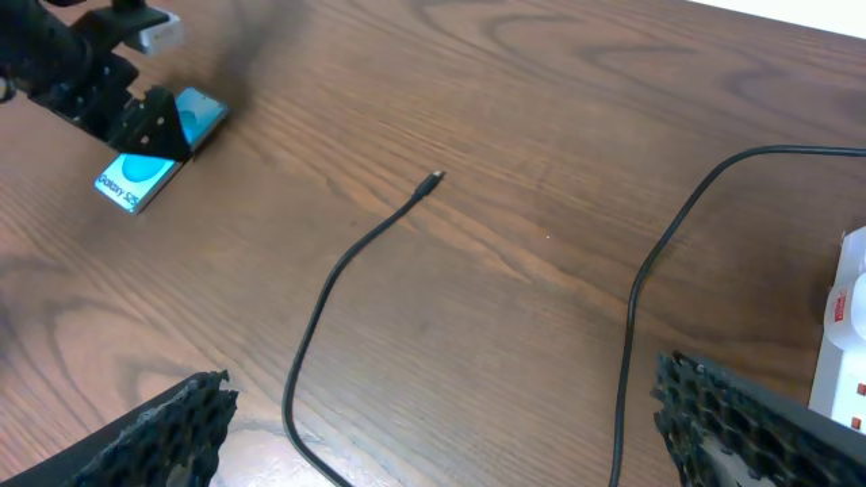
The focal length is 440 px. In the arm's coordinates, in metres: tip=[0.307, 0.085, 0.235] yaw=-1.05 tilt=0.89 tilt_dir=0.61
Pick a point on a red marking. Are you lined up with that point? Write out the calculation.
Red marking: pixel (840, 309)
Going straight down, the gripper lands at: (470, 439)
Error right in the picture: about 0.238 m
Error up in the picture: about 0.072 m
Picture right, in the arm's axes = (cos(yaw), sin(yaw)) = (cos(-1.05), sin(-1.05)) = (0.498, -0.867)
Picture up, in the arm's axes = (-sin(yaw), cos(yaw)) = (0.867, 0.498)
Move = error right * picture right + error up * picture up = 0.238 * (0.498, -0.867) + 0.072 * (0.867, 0.498) = (0.181, -0.170) m
Target = tip + move = (0.307, 0.085) + (0.181, -0.170) = (0.488, -0.085) m
Length of the move = sqrt(0.181^2 + (-0.170)^2) = 0.248 m
Lined up (within 0.02 m)? 0.248 >= 0.02, so no
